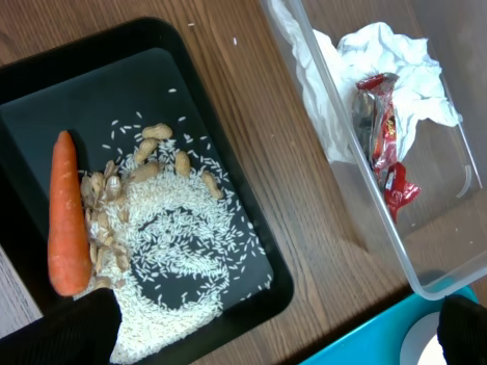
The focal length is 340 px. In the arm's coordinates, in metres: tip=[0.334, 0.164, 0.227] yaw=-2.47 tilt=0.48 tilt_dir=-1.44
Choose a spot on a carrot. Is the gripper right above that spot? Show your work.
Carrot: pixel (70, 265)
Where the gripper would land: (216, 212)
Gap right in the picture ≈ -0.118 m
Gap up in the picture ≈ -0.038 m
Picture right, in the arm's axes = (cos(yaw), sin(yaw)) = (cos(-2.47), sin(-2.47)) = (-0.783, -0.622)
Picture up, in the arm's axes = (-sin(yaw), cos(yaw)) = (0.622, -0.783)
Move = gap right × picture right + gap up × picture up = -0.118 × (-0.783, -0.622) + (-0.038) × (0.622, -0.783) = (0.069, 0.103) m
New position = tip + move = (0.334, 0.164) + (0.069, 0.103) = (0.403, 0.267) m
Length of the move = √(0.069² + 0.103²) = 0.124 m
Lined up (within 0.02 m)? 0.124 ≥ 0.02, so no
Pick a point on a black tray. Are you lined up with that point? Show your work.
Black tray: pixel (5, 185)
Where the gripper would land: (216, 212)
Gap right in the picture ≈ -0.172 m
Gap up in the picture ≈ 0.026 m
Picture right, in the arm's axes = (cos(yaw), sin(yaw)) = (cos(-2.47), sin(-2.47)) = (-0.783, -0.622)
Picture up, in the arm's axes = (-sin(yaw), cos(yaw)) = (0.622, -0.783)
Move = gap right × picture right + gap up × picture up = -0.172 × (-0.783, -0.622) + 0.026 × (0.622, -0.783) = (0.151, 0.087) m
New position = tip + move = (0.334, 0.164) + (0.151, 0.087) = (0.485, 0.251) m
Length of the move = √(0.151² + 0.087²) = 0.174 m
Lined up (within 0.02 m)? 0.174 ≥ 0.02, so no
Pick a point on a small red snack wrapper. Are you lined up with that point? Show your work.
Small red snack wrapper: pixel (375, 128)
Where the gripper would land: (216, 212)
Gap right in the picture ≈ 0.134 m
Gap up in the picture ≈ 0.076 m
Picture right, in the arm's axes = (cos(yaw), sin(yaw)) = (cos(-2.47), sin(-2.47)) = (-0.783, -0.622)
Picture up, in the arm's axes = (-sin(yaw), cos(yaw)) = (0.622, -0.783)
Move = gap right × picture right + gap up × picture up = 0.134 × (-0.783, -0.622) + 0.076 × (0.622, -0.783) = (-0.058, -0.143) m
New position = tip + move = (0.334, 0.164) + (-0.058, -0.143) = (0.276, 0.021) m
Length of the move = √((-0.058)² + (-0.143)²) = 0.154 m
Lined up (within 0.02 m)? 0.154 ≥ 0.02, so no
